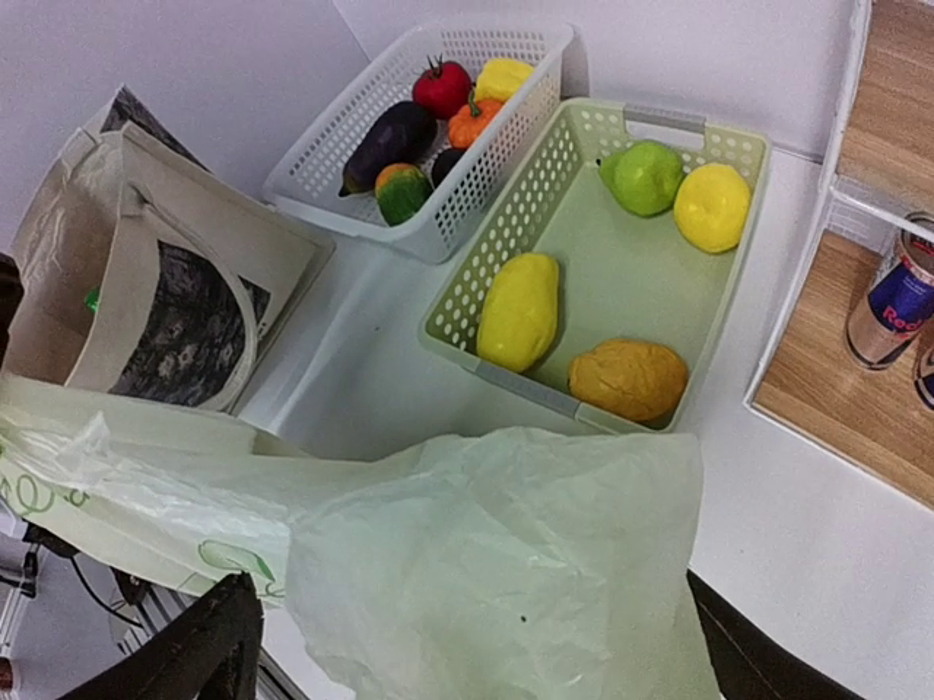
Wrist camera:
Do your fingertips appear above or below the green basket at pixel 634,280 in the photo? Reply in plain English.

The fingertips appear below the green basket at pixel 634,280 in the photo.

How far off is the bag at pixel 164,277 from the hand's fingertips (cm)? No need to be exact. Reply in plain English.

The fingertips are 37 centimeters from the bag at pixel 164,277.

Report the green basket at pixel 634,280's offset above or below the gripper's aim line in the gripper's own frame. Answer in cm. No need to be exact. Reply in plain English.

The up/down move of the end effector in its own frame that lines it up with the green basket at pixel 634,280 is 5 centimeters down.

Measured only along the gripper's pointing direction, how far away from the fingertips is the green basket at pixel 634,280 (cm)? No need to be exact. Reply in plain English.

35 centimeters or so.

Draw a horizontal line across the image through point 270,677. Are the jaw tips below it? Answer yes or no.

No.

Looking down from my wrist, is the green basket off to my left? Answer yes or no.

no

